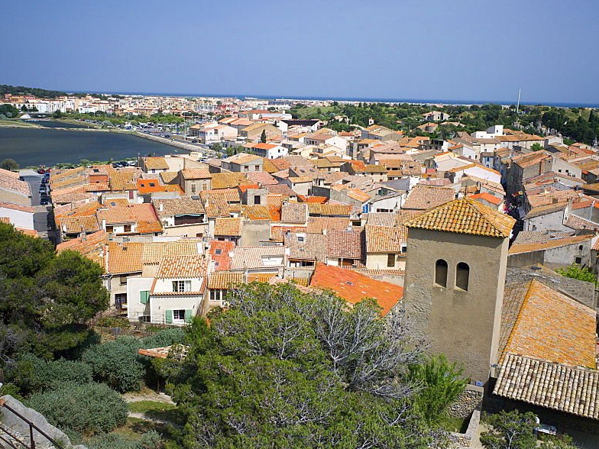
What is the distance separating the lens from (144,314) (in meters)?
23.5

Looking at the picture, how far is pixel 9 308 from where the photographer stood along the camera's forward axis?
55.8ft

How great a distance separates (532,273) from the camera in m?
20.4

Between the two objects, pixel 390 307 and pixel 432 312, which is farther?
pixel 390 307

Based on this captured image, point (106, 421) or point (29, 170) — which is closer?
point (106, 421)

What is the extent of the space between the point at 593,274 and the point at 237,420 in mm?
22594

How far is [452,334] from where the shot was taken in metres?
13.3

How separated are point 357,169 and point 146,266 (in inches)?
1494

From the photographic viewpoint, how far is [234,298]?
506 inches

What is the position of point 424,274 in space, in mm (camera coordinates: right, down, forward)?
(3140, 1259, 13562)

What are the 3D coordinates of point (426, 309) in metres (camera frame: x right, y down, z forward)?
(3.20, 2.14, 13.56)

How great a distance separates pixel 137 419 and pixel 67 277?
20.2ft

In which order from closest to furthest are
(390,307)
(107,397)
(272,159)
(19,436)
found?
1. (19,436)
2. (107,397)
3. (390,307)
4. (272,159)

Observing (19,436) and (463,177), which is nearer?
(19,436)

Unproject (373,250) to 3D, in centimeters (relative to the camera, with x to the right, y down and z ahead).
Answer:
(364, 127, 2662)

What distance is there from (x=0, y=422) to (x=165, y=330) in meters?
11.6

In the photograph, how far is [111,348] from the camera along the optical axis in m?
18.1

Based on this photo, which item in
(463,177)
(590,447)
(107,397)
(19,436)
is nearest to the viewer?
(19,436)

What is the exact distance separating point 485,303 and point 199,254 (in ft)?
52.8

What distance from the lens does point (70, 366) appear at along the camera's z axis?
16.8 metres

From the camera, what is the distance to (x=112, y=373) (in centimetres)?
1746

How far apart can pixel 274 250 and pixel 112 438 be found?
556 inches

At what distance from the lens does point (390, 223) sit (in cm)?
3319
